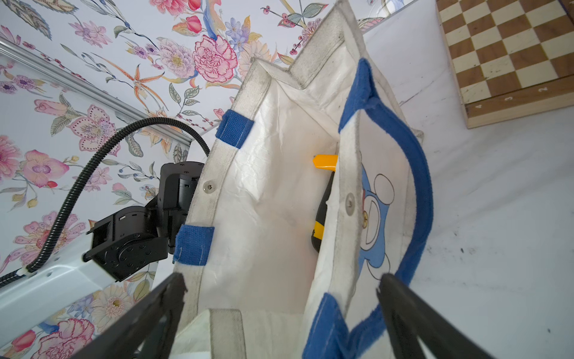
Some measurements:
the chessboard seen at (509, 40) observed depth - 26 cm
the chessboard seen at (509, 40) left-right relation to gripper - right
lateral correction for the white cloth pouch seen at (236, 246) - left
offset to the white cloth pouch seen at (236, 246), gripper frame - 6 cm to the left, 10 cm down, 12 cm forward
